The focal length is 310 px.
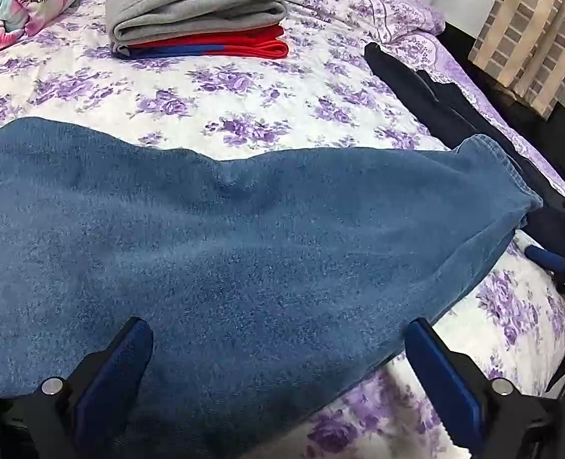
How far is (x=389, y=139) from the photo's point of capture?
287 mm

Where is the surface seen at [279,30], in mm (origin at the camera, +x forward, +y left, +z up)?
(368, 3, 277)

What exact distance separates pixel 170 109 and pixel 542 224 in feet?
1.395

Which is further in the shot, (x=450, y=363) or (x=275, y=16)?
(x=275, y=16)

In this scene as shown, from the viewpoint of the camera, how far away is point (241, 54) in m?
0.343

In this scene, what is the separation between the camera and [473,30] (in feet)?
2.465

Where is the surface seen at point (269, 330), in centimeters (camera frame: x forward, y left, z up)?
(10.9, 0.5, -3.7)

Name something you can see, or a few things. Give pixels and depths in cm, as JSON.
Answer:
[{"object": "jeans", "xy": [190, 248], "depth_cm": 12.1}, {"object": "dark navy garment", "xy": [447, 107], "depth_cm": 38.7}, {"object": "bed", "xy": [261, 107], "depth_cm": 25.9}]

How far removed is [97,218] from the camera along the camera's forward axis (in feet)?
0.364

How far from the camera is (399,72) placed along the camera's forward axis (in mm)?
428

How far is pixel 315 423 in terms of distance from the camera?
10.8cm

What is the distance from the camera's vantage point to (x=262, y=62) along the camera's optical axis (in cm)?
33.0

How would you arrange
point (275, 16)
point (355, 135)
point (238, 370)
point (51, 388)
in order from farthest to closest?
1. point (275, 16)
2. point (355, 135)
3. point (238, 370)
4. point (51, 388)

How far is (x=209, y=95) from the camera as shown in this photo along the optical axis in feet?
0.838

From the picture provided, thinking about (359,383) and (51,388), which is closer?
(51,388)

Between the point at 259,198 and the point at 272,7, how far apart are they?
0.326 metres

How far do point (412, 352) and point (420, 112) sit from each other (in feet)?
1.268

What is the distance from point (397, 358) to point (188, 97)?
0.828 feet
